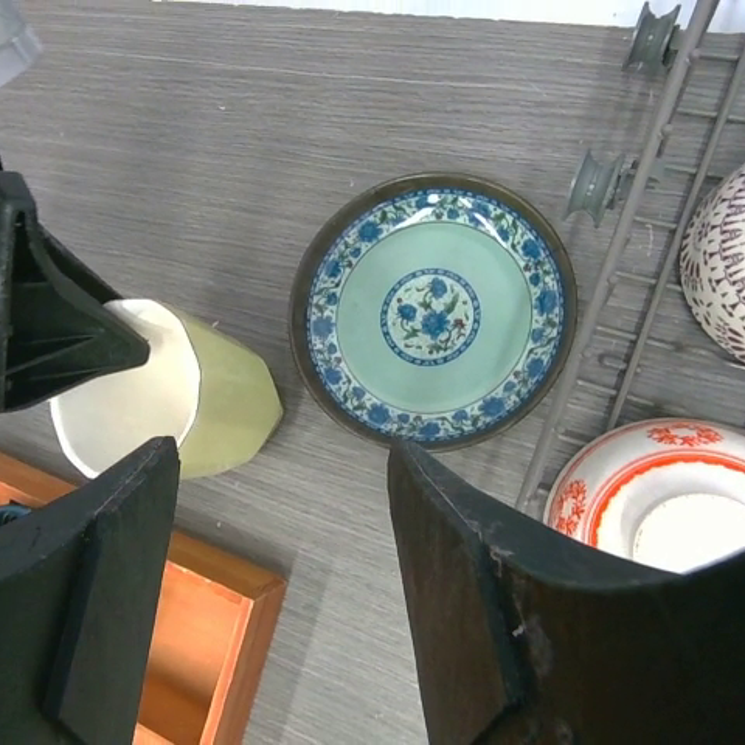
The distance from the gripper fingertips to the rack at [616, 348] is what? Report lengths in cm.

The rack at [616, 348] is 22.9 centimetres away.

